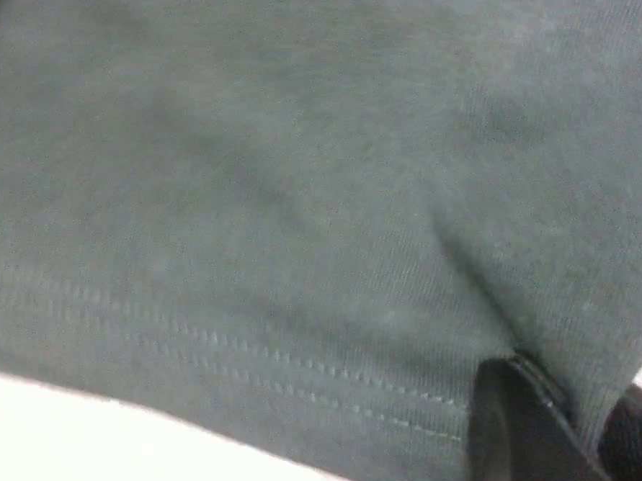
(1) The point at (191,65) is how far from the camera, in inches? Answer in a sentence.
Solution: In camera coordinates, the point at (191,65) has a depth of 6.1 inches.
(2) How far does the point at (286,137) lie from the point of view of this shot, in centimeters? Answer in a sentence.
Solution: In camera coordinates, the point at (286,137) has a depth of 15.7 centimeters.
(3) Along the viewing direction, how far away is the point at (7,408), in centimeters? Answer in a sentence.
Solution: From where the picture was taken, the point at (7,408) is about 18.0 centimeters away.
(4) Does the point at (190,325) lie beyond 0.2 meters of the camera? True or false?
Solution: false
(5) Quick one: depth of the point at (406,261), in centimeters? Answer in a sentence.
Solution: From the lens, the point at (406,261) is about 16.0 centimeters away.
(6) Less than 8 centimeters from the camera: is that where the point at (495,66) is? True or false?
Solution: false
